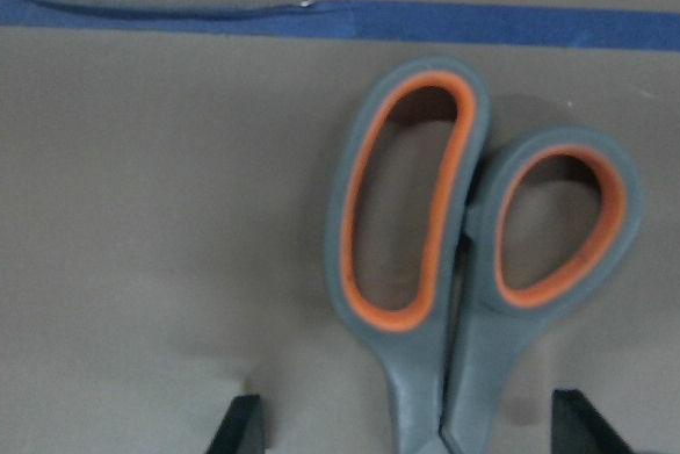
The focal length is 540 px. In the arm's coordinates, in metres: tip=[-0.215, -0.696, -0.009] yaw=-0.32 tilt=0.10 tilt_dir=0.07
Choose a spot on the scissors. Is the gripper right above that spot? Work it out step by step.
Scissors: at (440, 422)
Going straight down, the gripper lands at: (404, 409)
Offset right in the picture ≈ 0.006 m
Offset up in the picture ≈ 0.003 m
Picture right, in the arm's axes = (cos(yaw), sin(yaw)) = (cos(-0.32), sin(-0.32)) = (0.949, -0.315)
Picture up, in the arm's axes = (-sin(yaw), cos(yaw)) = (0.315, 0.949)
Move = offset right · picture right + offset up · picture up = 0.006 · (0.949, -0.315) + 0.003 · (0.315, 0.949) = (0.007, 0.001) m
Target = tip + move = (-0.215, -0.696) + (0.007, 0.001) = (-0.208, -0.695) m
Length of the move = √(0.007² + 0.001²) = 0.007 m
Lined up (within 0.02 m)? 0.007 < 0.02, so yes
